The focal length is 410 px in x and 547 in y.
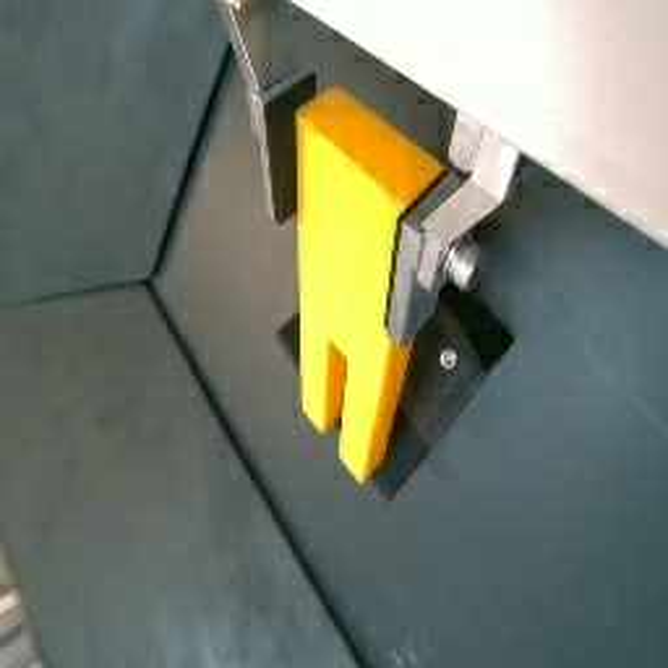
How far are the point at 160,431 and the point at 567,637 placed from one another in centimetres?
34.6

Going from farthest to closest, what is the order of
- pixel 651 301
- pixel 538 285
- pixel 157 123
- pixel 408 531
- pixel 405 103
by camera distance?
pixel 157 123 → pixel 408 531 → pixel 405 103 → pixel 538 285 → pixel 651 301

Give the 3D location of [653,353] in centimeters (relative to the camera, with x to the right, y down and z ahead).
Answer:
(16.9, 0.8, 20.8)

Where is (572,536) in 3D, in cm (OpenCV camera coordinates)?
(14.6, 9.0, 23.8)

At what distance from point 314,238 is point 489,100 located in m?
0.088

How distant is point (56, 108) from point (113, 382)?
19.5 cm

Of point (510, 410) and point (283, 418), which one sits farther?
point (283, 418)

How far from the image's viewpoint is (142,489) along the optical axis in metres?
0.374

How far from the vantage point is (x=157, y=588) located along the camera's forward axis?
0.347m

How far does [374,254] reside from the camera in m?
0.132

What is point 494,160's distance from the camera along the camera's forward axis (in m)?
0.088

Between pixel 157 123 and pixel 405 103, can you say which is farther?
pixel 157 123

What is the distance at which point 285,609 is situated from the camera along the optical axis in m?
0.339

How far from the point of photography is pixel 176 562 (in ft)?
1.161

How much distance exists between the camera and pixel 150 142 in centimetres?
37.2

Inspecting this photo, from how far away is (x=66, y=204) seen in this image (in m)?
0.396

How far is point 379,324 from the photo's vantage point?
14.8 cm

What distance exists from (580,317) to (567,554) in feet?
0.351

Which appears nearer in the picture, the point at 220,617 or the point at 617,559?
the point at 617,559

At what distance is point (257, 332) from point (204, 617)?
0.609 feet

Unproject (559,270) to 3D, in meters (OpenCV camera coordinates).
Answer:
(0.132, -0.027, 0.228)

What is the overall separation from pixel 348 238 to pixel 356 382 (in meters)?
0.059

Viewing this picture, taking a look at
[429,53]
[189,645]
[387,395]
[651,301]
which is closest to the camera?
[429,53]
